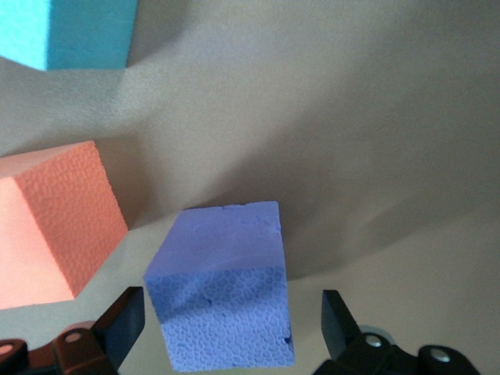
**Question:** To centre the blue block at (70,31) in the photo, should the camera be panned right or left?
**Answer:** left

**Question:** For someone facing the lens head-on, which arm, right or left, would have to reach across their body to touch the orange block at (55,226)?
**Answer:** left

